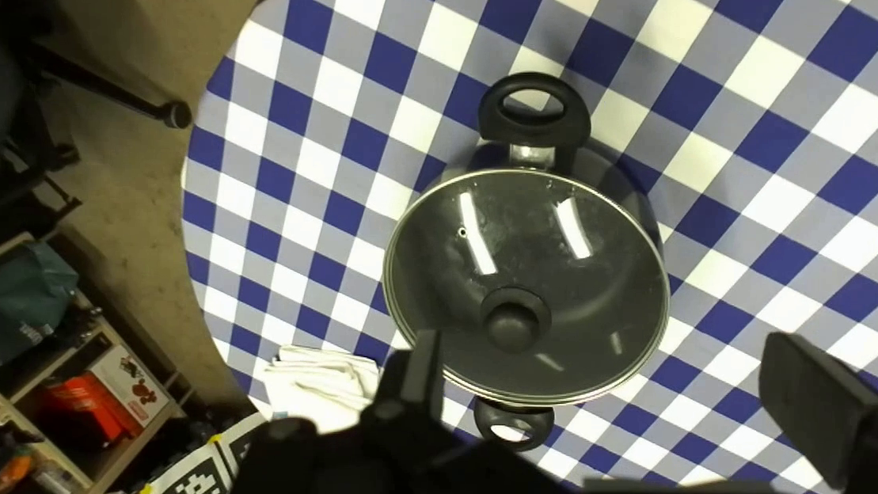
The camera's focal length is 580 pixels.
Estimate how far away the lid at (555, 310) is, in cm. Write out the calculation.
True size: about 24.2 cm
Opposite edges: (424, 194), (629, 376)
Apparent size = sqrt((629 - 424)^2 + (376 - 194)^2) = 274 px
Depth = focal length * true size / apparent size = 580 * 24.2 / 274 = 51.2 cm
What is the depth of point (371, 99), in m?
0.537
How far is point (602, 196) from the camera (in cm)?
42.4
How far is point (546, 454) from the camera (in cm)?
76.8
